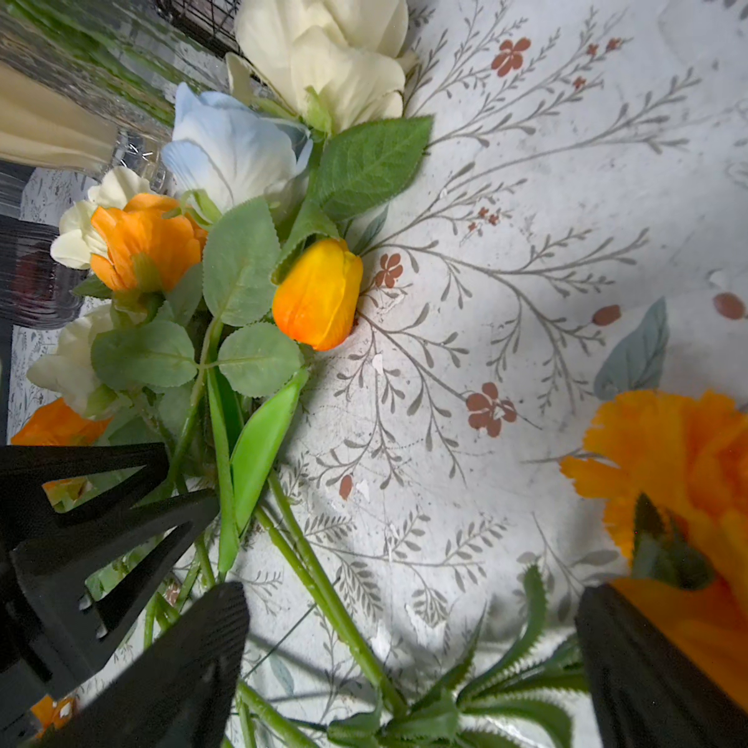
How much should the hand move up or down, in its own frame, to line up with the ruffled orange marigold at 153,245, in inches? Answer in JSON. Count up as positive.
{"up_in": 1.4}

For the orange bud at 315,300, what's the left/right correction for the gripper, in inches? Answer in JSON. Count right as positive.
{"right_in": -1.7}

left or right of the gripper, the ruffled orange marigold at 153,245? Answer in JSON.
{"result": "left"}

